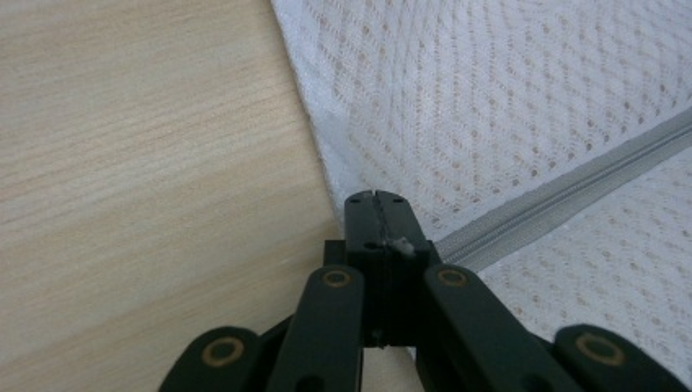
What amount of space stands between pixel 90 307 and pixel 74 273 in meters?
0.010

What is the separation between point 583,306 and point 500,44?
10.1cm

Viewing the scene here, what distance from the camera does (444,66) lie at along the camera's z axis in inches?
4.86

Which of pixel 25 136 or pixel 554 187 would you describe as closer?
pixel 25 136

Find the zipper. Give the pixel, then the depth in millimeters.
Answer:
(572, 183), 133 millimeters

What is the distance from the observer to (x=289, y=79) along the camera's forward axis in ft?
0.372

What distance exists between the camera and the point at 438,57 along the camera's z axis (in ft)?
0.404

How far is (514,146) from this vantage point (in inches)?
5.02

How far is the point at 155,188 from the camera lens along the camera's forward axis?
4.03 inches

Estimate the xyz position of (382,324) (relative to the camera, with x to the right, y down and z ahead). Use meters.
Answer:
(0.008, 0.028, 0.076)

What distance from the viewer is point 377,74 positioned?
118 mm

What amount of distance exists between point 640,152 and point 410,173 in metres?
0.102

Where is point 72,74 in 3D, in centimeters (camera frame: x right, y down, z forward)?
(-7.8, -3.5, 10.0)

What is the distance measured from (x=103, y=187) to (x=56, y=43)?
0.043m

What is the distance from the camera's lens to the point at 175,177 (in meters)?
0.104

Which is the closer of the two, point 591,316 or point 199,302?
point 199,302

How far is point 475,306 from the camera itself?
62 millimetres
